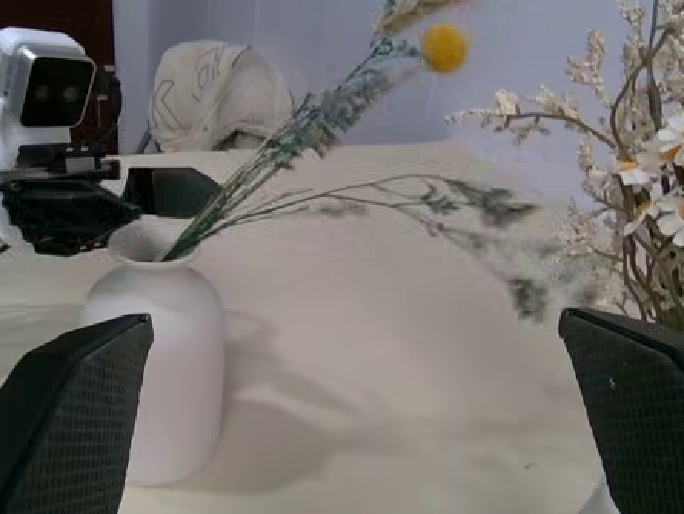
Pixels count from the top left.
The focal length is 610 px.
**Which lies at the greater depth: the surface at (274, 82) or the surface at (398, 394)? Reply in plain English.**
The surface at (274, 82), I'd say.

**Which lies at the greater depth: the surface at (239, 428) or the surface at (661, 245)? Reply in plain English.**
The surface at (239, 428), I'd say.

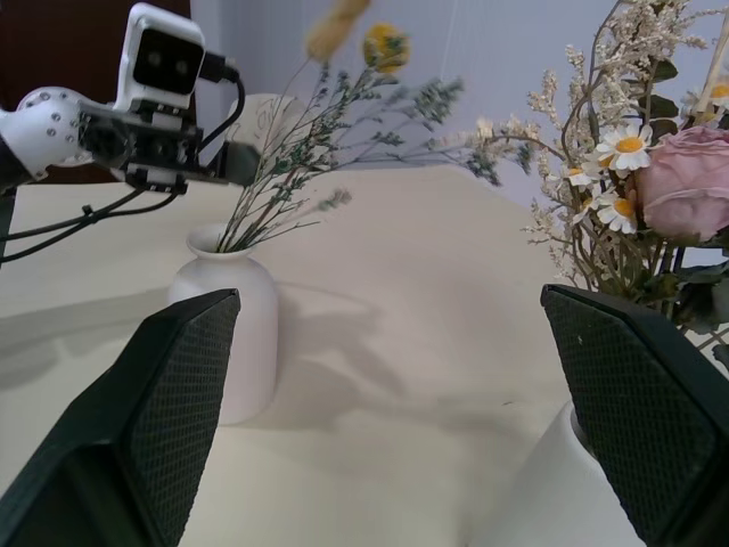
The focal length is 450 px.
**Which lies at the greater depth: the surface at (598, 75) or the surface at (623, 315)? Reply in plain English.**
The surface at (598, 75), I'd say.

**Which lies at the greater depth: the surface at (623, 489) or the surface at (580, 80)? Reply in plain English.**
The surface at (580, 80), I'd say.

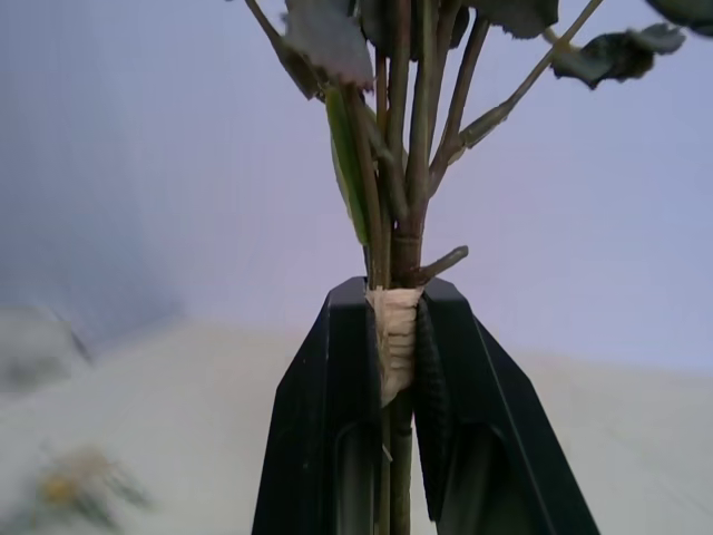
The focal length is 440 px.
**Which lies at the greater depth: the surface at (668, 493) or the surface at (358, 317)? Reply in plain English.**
The surface at (668, 493), I'd say.

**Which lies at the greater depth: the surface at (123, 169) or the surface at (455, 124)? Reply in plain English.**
The surface at (123, 169), I'd say.

